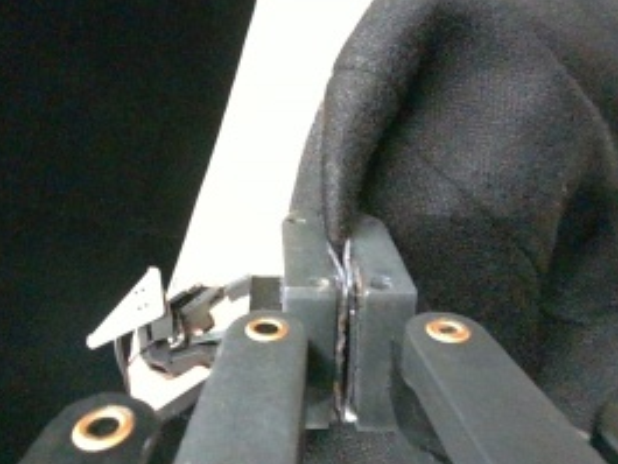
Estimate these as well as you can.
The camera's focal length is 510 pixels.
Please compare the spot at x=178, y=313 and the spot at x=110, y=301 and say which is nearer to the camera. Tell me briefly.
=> Closer: the spot at x=178, y=313
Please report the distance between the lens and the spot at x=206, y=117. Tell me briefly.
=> About 1.35 m.
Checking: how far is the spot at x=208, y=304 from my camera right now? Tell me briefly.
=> I'd estimate 0.54 m.
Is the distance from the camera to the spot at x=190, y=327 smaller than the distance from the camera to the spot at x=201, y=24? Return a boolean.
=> true
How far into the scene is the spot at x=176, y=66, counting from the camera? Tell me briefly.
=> 1.24 m.
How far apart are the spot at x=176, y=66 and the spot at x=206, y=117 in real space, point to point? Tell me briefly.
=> They're about 0.16 m apart.
